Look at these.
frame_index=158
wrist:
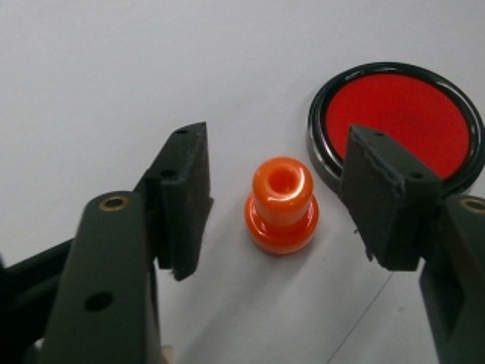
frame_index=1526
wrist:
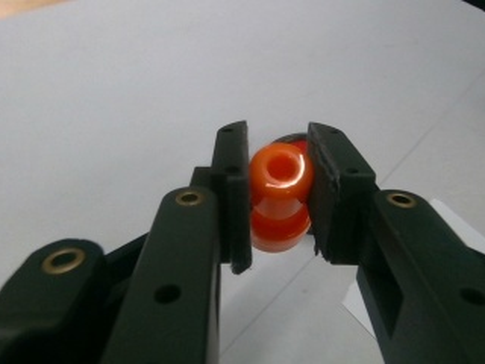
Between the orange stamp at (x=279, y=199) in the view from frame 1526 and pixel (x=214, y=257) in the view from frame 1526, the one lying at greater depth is the orange stamp at (x=279, y=199) in the view from frame 1526.
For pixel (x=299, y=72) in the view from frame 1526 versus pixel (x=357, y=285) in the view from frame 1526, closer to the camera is pixel (x=357, y=285) in the view from frame 1526.
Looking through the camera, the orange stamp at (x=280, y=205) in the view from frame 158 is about 9.4 cm away.
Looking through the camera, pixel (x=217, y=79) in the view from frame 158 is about 16.1 cm away.
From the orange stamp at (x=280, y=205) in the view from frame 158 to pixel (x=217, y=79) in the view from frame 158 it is 9.1 cm.
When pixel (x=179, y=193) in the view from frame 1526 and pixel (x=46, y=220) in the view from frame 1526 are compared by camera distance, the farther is pixel (x=46, y=220) in the view from frame 1526.
